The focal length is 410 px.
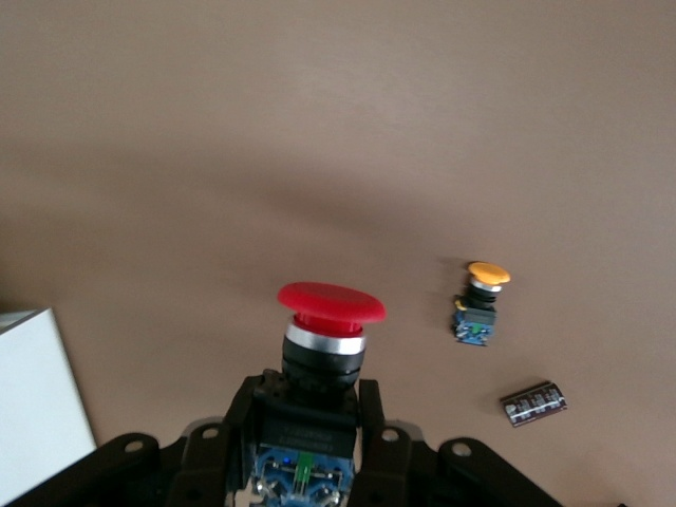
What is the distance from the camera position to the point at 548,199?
401 mm

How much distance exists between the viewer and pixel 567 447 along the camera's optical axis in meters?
0.482

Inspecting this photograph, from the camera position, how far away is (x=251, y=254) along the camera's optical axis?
1.385 ft

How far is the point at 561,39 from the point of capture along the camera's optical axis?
0.362m

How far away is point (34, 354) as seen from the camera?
410 millimetres

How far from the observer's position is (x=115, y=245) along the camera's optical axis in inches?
16.62

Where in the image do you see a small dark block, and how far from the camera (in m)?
(533, 405), 0.442 m

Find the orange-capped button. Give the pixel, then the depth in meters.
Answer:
[480, 306], 0.408 meters

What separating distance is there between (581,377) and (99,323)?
54.0 centimetres

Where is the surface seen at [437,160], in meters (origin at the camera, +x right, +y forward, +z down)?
(0.093, 0.393, -0.092)

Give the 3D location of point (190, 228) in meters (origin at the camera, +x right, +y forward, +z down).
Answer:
(-0.153, 0.416, -0.027)

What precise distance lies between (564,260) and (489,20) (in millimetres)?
242

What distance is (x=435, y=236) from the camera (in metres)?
0.413

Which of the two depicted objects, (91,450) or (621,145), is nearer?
(621,145)

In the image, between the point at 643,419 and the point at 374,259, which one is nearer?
the point at 374,259

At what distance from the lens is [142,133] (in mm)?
391

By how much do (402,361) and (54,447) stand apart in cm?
37.9

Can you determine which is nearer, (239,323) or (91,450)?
(239,323)

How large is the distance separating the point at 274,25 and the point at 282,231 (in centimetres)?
18.9
